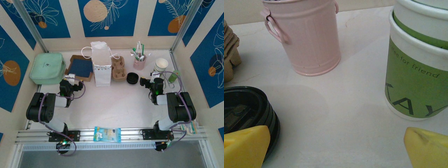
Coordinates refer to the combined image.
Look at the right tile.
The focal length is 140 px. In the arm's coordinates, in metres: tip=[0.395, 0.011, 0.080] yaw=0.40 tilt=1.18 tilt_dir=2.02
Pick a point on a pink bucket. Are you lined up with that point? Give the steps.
Pink bucket: at (308, 38)
Where the gripper would land, going straight down: (343, 157)
Gap right in the image ≈ -0.036 m
Gap up in the image ≈ 0.120 m
Image right, in the arm's axes = (cos(yaw), sin(yaw)) = (cos(0.40), sin(0.40)) = (0.921, 0.389)
Image up, in the arm's axes = (-sin(yaw), cos(yaw)) = (-0.389, 0.921)
Move = gap right · image right + gap up · image up = -0.036 · (0.921, 0.389) + 0.120 · (-0.389, 0.921) = (-0.080, 0.097) m
Goal = tip + move = (0.395, 0.011) + (-0.080, 0.097) = (0.315, 0.108) m
Distance to move = √((-0.080)² + 0.097²) = 0.126 m
Lined up (within 0.02 m)? 0.126 ≥ 0.02, so no
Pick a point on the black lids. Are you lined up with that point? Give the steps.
Black lids: at (245, 112)
Where the gripper would land, going straight down: (343, 157)
Gap right in the image ≈ -0.105 m
Gap up in the image ≈ 0.037 m
Image right, in the arm's axes = (cos(yaw), sin(yaw)) = (cos(0.40), sin(0.40)) = (0.921, 0.389)
Image up, in the arm's axes = (-sin(yaw), cos(yaw)) = (-0.389, 0.921)
Move = gap right · image right + gap up · image up = -0.105 · (0.921, 0.389) + 0.037 · (-0.389, 0.921) = (-0.111, -0.007) m
Goal = tip + move = (0.395, 0.011) + (-0.111, -0.007) = (0.284, 0.004) m
Distance to move = √((-0.111)² + (-0.007)²) = 0.111 m
Lined up (within 0.02 m)? 0.111 ≥ 0.02, so no
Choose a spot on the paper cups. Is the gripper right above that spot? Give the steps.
Paper cups: at (416, 70)
Where the gripper would land, going straight down: (343, 157)
Gap right in the image ≈ 0.061 m
Gap up in the image ≈ 0.038 m
Image right, in the arm's axes = (cos(yaw), sin(yaw)) = (cos(0.40), sin(0.40)) = (0.921, 0.389)
Image up, in the arm's axes = (-sin(yaw), cos(yaw)) = (-0.389, 0.921)
Move = gap right · image right + gap up · image up = 0.061 · (0.921, 0.389) + 0.038 · (-0.389, 0.921) = (0.041, 0.059) m
Goal = tip + move = (0.395, 0.011) + (0.041, 0.059) = (0.436, 0.070) m
Distance to move = √(0.041² + 0.059²) = 0.072 m
Lined up (within 0.02 m)? 0.072 ≥ 0.02, so no
